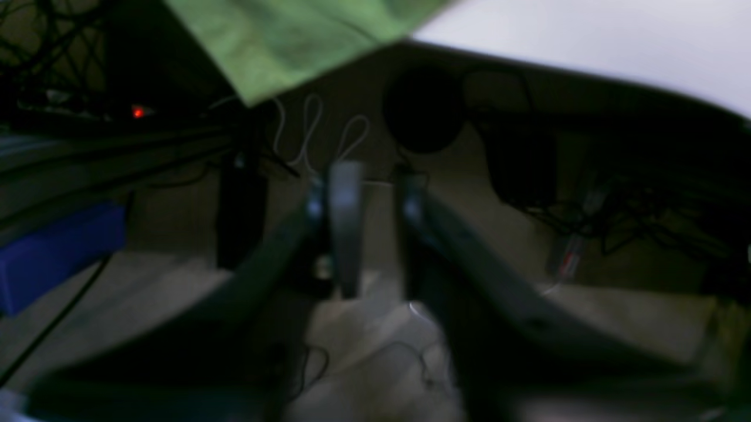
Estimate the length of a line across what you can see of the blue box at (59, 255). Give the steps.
Actual size ~ 4.1 cm
Edges: (42, 227), (72, 275)
Apparent size = sqrt((72 - 42)**2 + (275 - 227)**2) = 57 px
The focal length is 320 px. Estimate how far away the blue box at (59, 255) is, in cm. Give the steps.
Depth = focal length * actual size / apparent size = 320 * 4.1 / 57 = 23.0 cm
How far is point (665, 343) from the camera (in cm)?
105.4
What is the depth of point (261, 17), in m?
0.13
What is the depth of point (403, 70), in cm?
80.5
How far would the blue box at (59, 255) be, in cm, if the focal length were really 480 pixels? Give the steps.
Depth = focal length * actual size / apparent size = 480 * 4.1 / 57 = 34.5 cm
